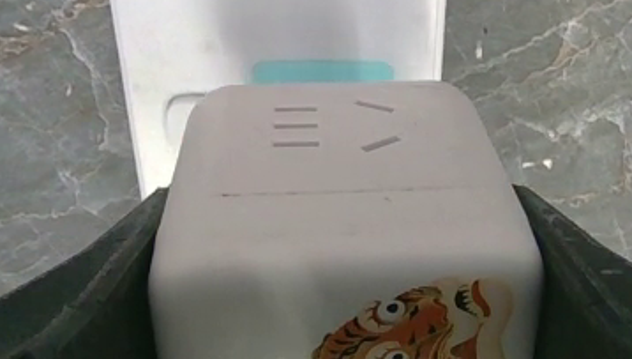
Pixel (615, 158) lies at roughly 23 centimetres from the camera.
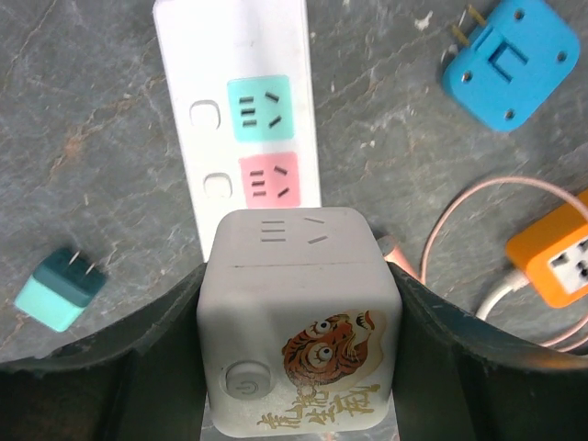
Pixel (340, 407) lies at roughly 12 centimetres from the camera.
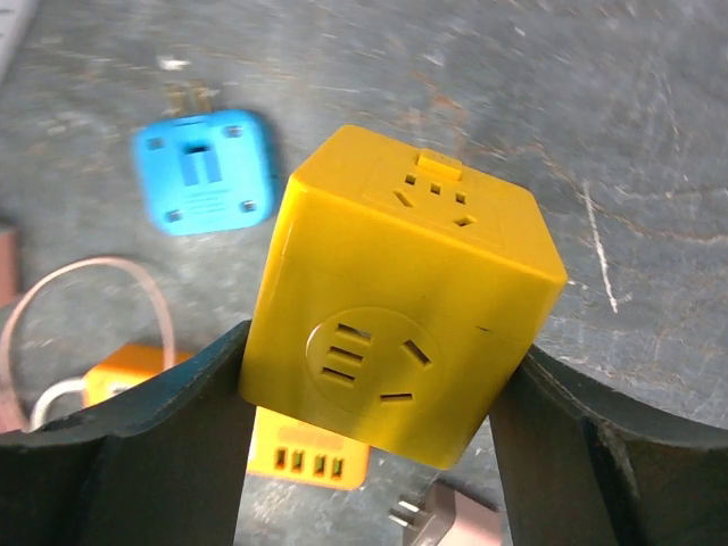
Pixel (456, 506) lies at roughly 28 centimetres from the camera.
